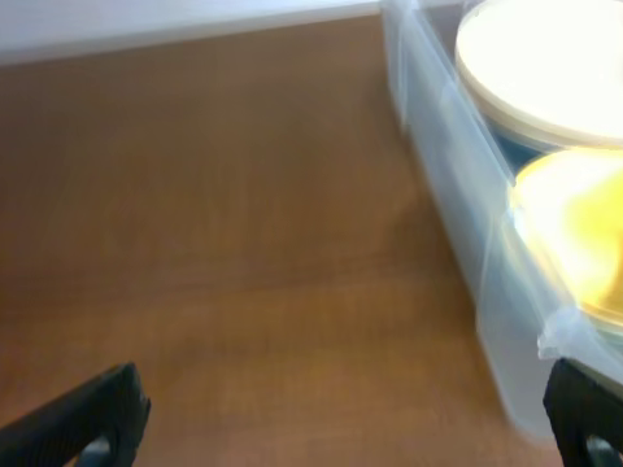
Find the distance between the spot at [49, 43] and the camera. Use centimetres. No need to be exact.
The camera is 59 cm from the spot at [49, 43].
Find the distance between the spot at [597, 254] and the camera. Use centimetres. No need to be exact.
I'd estimate 26 cm.
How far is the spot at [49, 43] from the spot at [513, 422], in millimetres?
That's roughly 691 mm.
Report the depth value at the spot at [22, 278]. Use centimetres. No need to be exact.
About 34 cm from the camera.
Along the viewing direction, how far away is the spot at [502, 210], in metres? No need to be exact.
0.15 m or so.
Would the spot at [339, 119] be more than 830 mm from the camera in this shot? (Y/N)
N.
